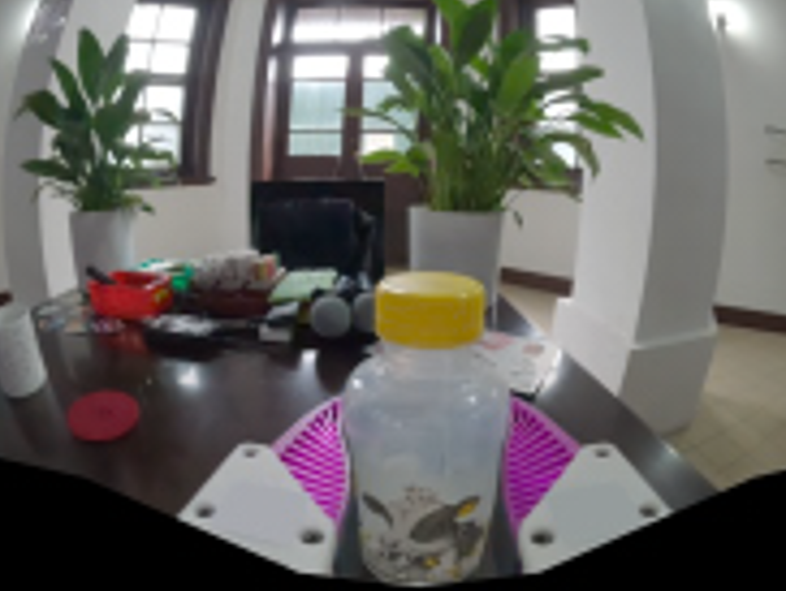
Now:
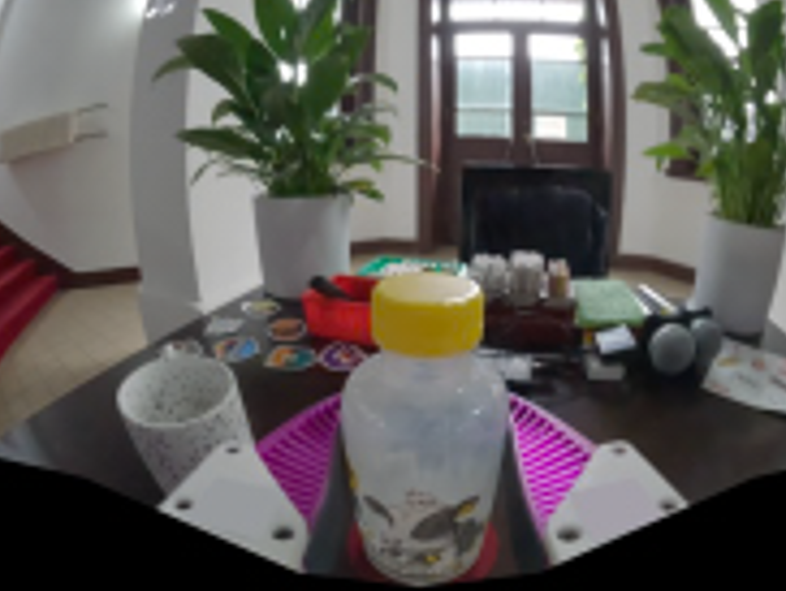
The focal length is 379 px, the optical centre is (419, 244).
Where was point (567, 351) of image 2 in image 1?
[250, 319]
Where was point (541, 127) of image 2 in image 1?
[370, 144]
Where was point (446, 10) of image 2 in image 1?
[289, 32]
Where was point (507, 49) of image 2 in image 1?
[342, 70]
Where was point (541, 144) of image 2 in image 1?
[368, 161]
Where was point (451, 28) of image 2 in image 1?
[292, 49]
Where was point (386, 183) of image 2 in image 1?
[221, 203]
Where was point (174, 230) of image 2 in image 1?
[31, 248]
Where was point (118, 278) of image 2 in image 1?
out of view
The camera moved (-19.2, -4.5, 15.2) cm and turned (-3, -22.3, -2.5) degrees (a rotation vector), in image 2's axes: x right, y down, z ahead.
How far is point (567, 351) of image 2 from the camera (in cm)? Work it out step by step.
Same point in image 1: (250, 319)
Lens distortion: too large to triangulate
Estimated depth ≈ 37.7 cm
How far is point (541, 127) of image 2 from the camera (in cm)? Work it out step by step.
Same point in image 1: (370, 144)
Lens distortion: too large to triangulate
Estimated depth ≈ 334.8 cm
